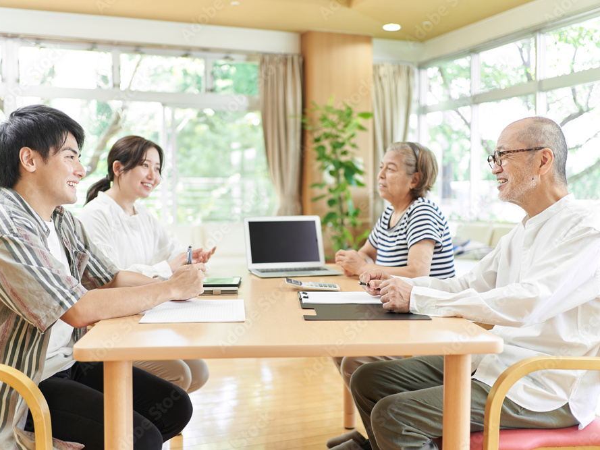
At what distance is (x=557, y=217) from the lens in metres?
1.55

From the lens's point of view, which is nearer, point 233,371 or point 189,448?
point 189,448

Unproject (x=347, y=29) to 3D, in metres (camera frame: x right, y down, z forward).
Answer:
(0.51, -2.10, 5.67)

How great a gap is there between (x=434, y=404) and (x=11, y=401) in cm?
105

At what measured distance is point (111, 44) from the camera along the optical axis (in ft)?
17.2

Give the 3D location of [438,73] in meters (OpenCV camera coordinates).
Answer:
(1.61, -1.76, 6.18)

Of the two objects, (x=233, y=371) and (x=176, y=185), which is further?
(x=176, y=185)

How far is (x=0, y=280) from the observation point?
119cm

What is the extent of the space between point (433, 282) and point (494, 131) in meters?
4.13

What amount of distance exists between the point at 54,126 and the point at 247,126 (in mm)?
4450

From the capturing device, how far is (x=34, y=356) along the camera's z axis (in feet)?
4.14

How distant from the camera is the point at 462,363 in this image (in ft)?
4.07

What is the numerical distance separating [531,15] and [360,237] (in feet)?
8.80

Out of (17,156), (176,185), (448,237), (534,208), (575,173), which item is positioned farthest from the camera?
(176,185)

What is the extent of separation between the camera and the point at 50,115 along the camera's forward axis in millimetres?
1431

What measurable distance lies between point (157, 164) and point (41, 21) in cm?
341

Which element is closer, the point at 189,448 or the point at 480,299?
the point at 480,299

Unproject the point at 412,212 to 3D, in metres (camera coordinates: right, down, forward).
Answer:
(0.48, -0.05, 2.26)

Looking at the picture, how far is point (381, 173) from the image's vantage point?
2469mm

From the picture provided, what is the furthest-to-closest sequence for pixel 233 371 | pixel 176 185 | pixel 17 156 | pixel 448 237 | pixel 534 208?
1. pixel 176 185
2. pixel 233 371
3. pixel 448 237
4. pixel 534 208
5. pixel 17 156

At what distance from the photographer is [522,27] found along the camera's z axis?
16.2 feet

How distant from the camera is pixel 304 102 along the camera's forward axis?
590cm

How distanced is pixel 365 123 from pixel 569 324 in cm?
471
